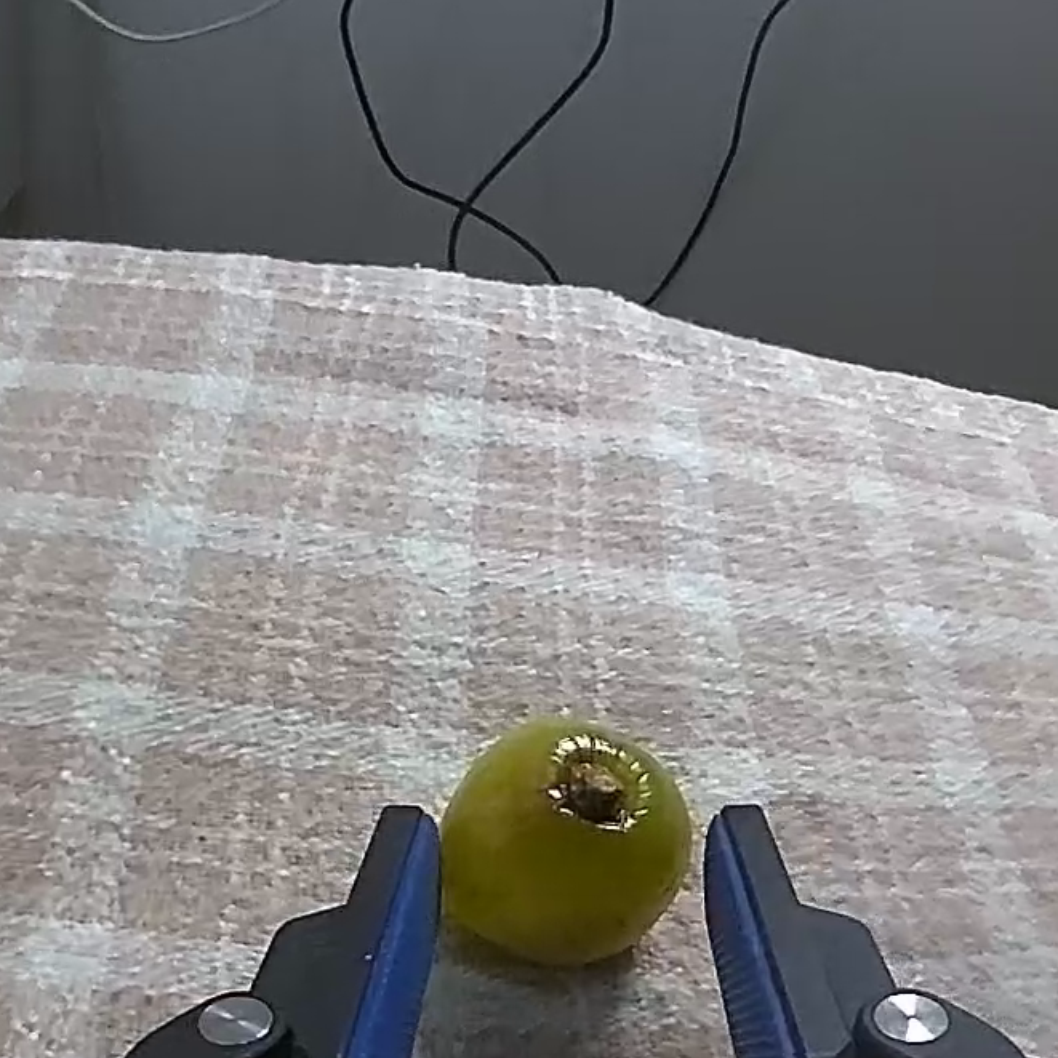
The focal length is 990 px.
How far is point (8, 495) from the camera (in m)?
0.156
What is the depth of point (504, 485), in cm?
18.9
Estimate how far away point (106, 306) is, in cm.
19.4
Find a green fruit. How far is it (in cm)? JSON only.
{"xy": [570, 828], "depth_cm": 11.6}
